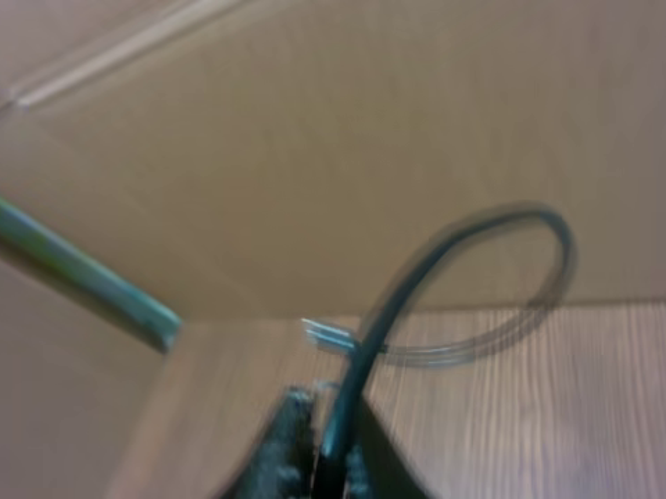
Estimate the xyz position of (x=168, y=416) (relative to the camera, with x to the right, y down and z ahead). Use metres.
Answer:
(-0.254, 0.258, 0.695)

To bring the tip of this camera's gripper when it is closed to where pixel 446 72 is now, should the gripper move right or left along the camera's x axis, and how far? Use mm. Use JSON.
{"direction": "right", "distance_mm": 75}

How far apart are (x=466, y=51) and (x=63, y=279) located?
631 millimetres

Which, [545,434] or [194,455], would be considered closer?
[545,434]

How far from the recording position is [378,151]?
14.58 inches

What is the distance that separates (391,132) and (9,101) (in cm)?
36.0

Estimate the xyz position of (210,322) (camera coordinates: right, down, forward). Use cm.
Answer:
(-21.0, 12.5, 77.5)

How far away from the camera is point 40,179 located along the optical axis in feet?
1.73

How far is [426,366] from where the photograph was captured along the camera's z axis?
536mm

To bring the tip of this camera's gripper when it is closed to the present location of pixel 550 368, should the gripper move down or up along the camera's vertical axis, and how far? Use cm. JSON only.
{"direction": "down", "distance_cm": 9.0}

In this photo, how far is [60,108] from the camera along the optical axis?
41.4 centimetres

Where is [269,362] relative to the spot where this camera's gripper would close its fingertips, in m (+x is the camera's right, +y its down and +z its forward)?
(-0.092, 0.130, 0.563)

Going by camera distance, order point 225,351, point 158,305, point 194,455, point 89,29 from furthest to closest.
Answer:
point 158,305, point 225,351, point 194,455, point 89,29

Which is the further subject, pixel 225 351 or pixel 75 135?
pixel 225 351

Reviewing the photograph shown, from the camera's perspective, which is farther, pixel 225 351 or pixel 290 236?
pixel 225 351

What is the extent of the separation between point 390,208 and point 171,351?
0.53 m

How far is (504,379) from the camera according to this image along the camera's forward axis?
0.48 meters

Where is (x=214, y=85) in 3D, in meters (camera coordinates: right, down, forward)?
(-0.092, -0.128, 0.350)

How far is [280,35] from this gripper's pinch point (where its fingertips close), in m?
0.28

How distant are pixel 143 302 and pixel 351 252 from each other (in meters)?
0.44

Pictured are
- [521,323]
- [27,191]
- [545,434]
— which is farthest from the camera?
[27,191]

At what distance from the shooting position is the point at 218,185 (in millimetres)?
458

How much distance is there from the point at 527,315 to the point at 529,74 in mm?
311

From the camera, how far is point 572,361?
46.1 centimetres

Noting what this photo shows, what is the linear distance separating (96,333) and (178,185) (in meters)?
0.35

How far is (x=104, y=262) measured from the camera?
2.286ft

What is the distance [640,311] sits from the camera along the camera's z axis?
457mm
